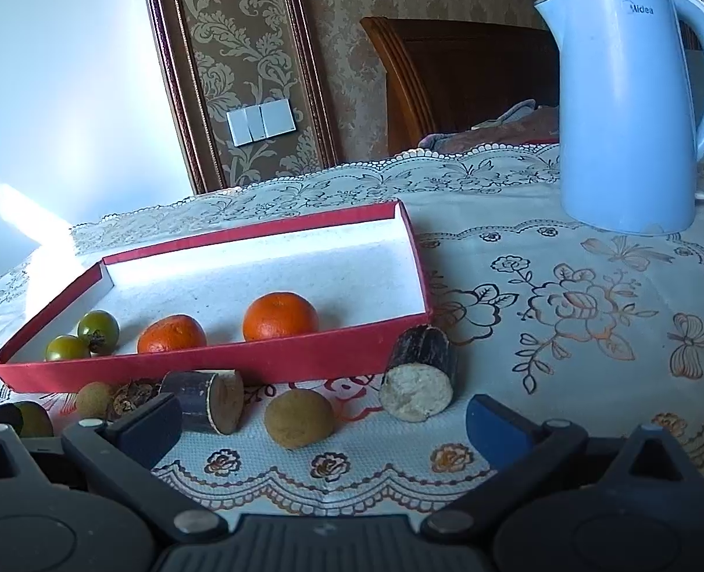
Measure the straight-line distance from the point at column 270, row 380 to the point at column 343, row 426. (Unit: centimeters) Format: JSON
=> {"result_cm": 5.3}
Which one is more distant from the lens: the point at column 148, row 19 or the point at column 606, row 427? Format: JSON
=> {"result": "point at column 148, row 19"}
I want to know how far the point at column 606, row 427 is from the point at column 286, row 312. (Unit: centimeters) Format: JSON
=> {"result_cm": 17.4}
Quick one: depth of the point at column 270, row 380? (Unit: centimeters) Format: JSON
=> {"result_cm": 22.9}
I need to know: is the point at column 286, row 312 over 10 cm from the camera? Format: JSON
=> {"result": true}
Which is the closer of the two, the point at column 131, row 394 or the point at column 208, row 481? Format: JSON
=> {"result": "point at column 208, row 481"}
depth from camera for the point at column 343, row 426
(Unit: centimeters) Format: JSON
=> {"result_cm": 19.8}
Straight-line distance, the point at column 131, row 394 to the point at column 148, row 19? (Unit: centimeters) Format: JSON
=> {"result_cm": 95.0}
